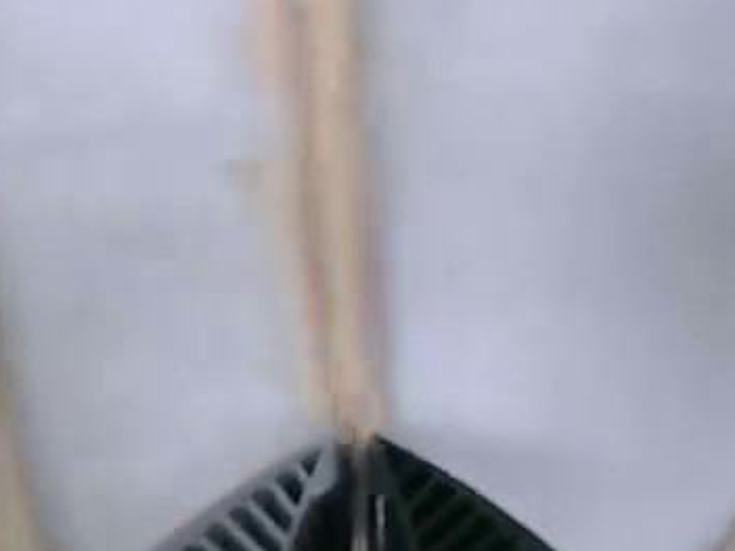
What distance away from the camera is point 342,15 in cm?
10.3

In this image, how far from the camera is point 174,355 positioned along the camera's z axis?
12.0cm

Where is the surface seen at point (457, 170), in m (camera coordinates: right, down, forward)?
(0.011, -0.013, 0.114)

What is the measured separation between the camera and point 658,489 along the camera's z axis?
0.473 feet

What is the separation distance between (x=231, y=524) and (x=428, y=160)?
1.89 inches

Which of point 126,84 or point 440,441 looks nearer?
point 126,84

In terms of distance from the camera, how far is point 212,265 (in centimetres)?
11.5

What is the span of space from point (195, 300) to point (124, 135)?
0.02 metres

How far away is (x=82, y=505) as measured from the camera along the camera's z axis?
130 mm

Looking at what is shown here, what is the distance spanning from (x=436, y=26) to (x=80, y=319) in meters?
0.06

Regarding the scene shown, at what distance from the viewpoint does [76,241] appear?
111 mm

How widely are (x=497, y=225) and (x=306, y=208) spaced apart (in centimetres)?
2.4

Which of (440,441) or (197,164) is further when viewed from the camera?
(440,441)

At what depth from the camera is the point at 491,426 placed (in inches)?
5.25

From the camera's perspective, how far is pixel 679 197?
12.0 cm

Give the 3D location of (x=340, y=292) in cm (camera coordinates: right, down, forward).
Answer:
(-0.3, 0.2, 11.9)

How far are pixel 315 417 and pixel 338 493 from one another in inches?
0.47

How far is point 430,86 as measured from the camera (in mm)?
108

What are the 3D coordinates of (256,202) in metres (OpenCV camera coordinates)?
(-0.013, -0.009, 0.112)

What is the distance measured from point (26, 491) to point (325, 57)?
70mm

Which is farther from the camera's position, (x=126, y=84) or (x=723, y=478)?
(x=723, y=478)
